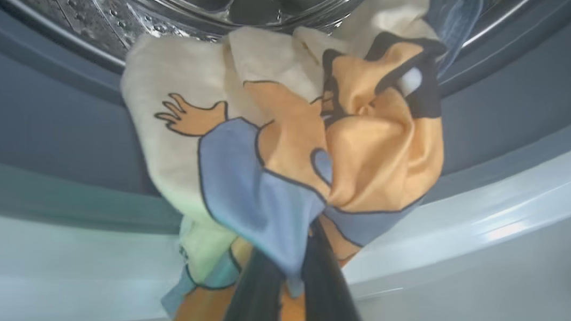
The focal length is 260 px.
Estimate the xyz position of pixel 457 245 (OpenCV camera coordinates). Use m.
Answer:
(0.123, 0.061, 0.182)

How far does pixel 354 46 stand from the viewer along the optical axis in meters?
0.13

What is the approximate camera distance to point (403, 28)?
0.385 ft

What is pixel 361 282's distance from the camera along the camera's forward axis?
19.1 centimetres

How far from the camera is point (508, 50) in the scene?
5.47 inches

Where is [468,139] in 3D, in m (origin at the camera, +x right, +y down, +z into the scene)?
(0.097, -0.011, 0.133)

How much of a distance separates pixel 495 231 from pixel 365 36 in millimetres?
161

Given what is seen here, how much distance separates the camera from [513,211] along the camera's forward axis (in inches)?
6.39

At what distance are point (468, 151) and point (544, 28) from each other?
8.0 cm

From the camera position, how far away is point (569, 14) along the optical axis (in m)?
0.12

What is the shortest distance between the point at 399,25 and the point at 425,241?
0.477 feet

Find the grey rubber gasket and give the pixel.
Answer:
(36,87)

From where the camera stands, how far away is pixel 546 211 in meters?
0.16

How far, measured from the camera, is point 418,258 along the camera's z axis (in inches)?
7.40

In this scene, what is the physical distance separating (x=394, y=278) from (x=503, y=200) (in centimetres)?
9.2
